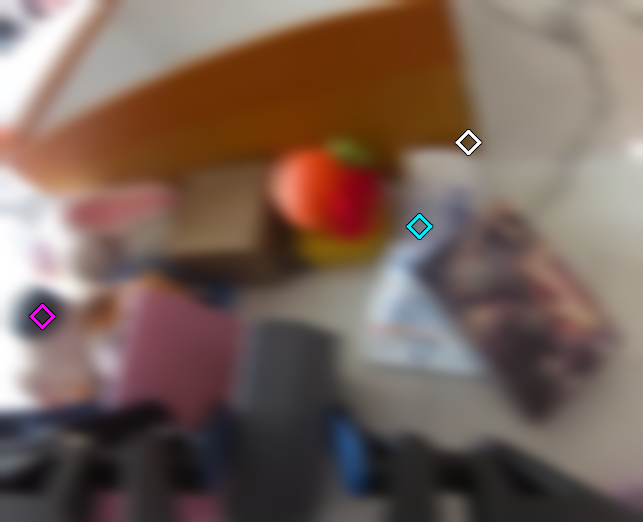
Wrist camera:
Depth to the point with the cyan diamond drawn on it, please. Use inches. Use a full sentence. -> The picture puts the point with the cyan diamond drawn on it at a depth of 8.4 inches.
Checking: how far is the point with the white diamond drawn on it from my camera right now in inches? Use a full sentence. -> The z-distance from the camera to the point with the white diamond drawn on it is 8.7 inches.
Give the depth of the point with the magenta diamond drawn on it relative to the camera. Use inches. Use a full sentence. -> The range from the camera to the point with the magenta diamond drawn on it is 8.0 inches.
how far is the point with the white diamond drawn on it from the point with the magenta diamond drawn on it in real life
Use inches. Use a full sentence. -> Going straight from the point with the magenta diamond drawn on it to the point with the white diamond drawn on it covers 9.8 inches.
